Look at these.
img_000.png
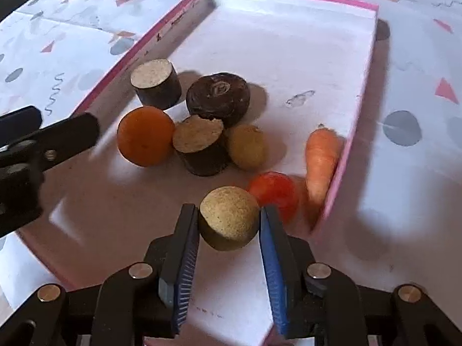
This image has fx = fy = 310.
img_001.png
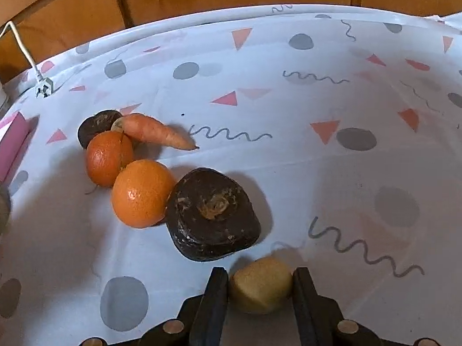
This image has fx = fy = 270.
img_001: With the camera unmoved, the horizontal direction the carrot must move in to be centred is right.
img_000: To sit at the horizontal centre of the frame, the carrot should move left.
